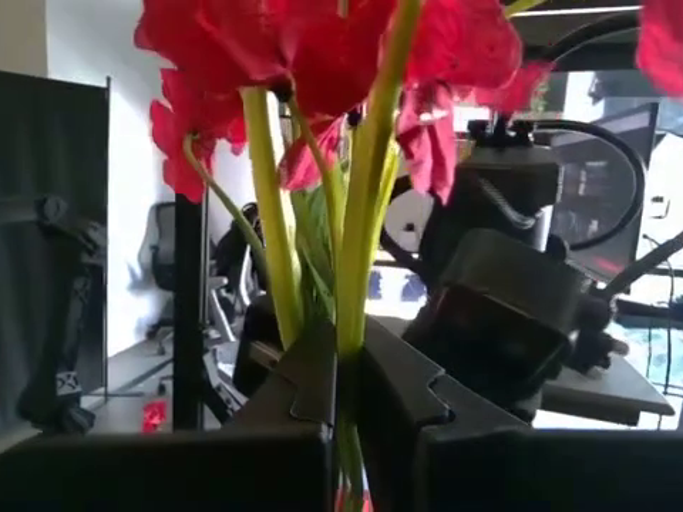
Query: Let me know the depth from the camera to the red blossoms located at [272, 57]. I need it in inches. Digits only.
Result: 3.6
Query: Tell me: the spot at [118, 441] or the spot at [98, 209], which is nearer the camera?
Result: spot at [118, 441]
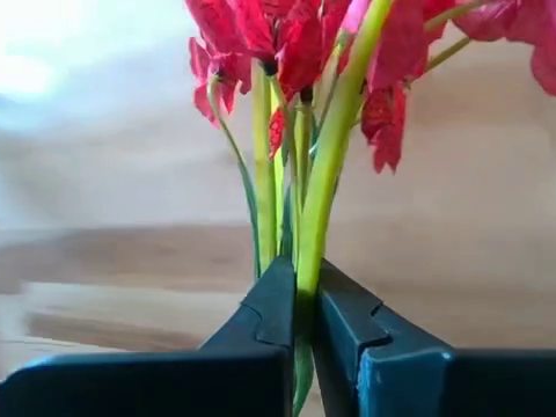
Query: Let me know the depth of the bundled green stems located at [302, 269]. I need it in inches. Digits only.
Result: 3.6
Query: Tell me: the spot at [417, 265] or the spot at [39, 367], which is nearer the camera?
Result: spot at [39, 367]
